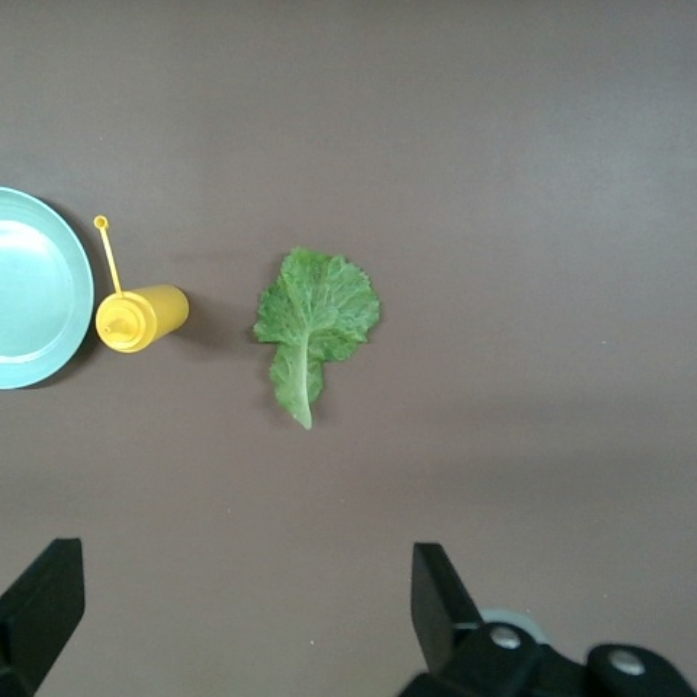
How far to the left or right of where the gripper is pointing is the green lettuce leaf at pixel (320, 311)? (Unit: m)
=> Right: 0.045 m.
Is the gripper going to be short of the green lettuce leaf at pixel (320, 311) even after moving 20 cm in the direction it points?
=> Yes.
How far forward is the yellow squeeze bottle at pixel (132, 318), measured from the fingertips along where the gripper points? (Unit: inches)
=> 10.5 in.
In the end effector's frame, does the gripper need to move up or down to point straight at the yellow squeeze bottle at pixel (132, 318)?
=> Up.
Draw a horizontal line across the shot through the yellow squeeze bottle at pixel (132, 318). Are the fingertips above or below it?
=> Below.
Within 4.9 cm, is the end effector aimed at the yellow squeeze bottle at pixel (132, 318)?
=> No.
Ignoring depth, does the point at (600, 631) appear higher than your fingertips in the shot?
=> No.
